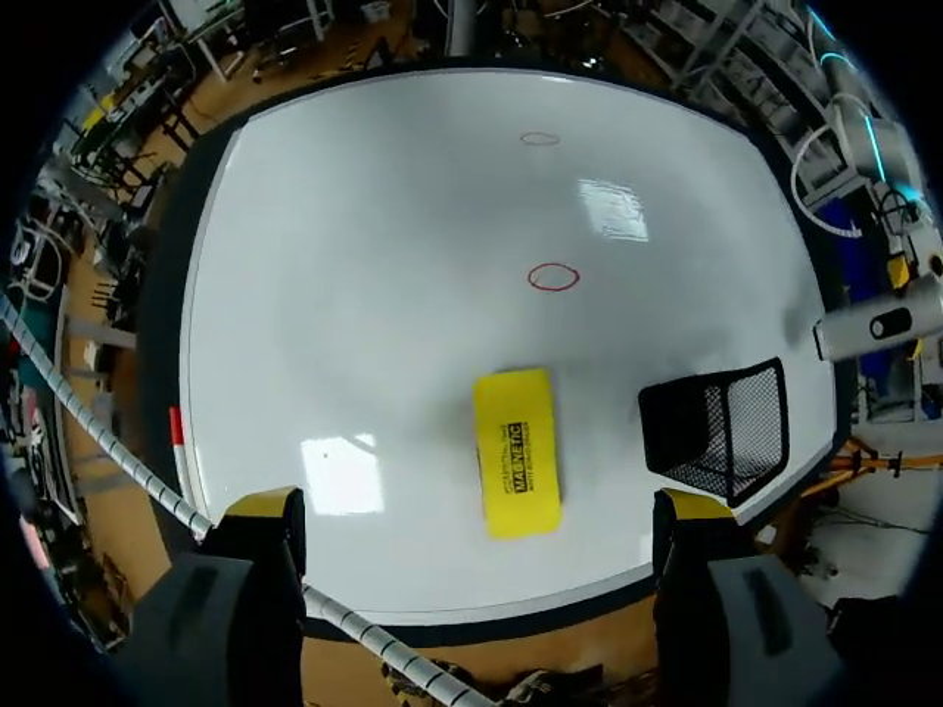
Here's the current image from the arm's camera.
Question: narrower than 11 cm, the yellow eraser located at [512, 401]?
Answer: Yes

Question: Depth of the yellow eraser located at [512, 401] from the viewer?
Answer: 19.0 cm

